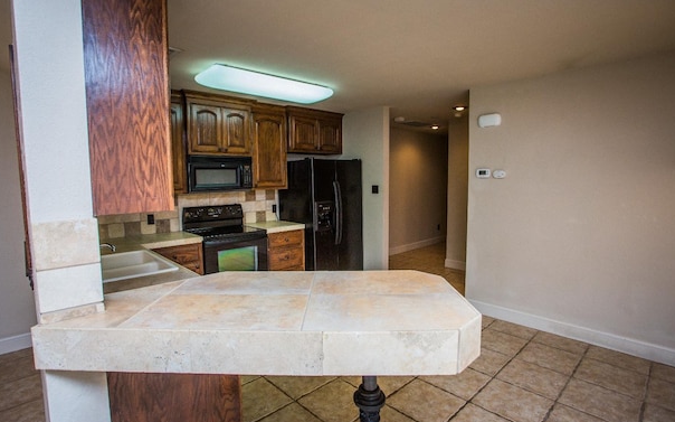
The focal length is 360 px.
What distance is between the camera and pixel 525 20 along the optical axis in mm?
2025

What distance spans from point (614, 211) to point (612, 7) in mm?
1644

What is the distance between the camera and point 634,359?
9.13ft

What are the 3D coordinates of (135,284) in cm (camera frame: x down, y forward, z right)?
(33, 161, -91)

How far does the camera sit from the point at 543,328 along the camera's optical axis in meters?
3.30

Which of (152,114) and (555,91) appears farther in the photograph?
(555,91)

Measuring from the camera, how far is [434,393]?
7.83 feet

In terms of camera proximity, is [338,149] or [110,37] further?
[338,149]

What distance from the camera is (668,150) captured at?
104 inches

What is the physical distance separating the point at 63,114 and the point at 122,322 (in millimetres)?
659

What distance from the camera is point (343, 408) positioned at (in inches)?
87.7

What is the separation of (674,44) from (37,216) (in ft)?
12.0

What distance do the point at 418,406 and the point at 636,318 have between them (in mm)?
1952

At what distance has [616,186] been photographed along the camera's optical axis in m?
2.87

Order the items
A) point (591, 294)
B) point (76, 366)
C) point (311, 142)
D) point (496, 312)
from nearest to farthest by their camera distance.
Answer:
point (76, 366), point (591, 294), point (496, 312), point (311, 142)

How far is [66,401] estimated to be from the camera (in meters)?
1.11

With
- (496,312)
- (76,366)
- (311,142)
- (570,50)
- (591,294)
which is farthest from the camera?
(311,142)

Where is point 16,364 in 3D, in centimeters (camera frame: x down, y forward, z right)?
(121, 278, -253)

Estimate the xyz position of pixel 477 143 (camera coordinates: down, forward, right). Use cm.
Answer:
(-66, 362, 139)

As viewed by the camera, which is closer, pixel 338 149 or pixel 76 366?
pixel 76 366

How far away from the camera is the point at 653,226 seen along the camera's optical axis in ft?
8.96

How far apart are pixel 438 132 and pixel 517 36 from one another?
462cm

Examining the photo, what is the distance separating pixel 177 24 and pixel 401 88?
7.04 ft
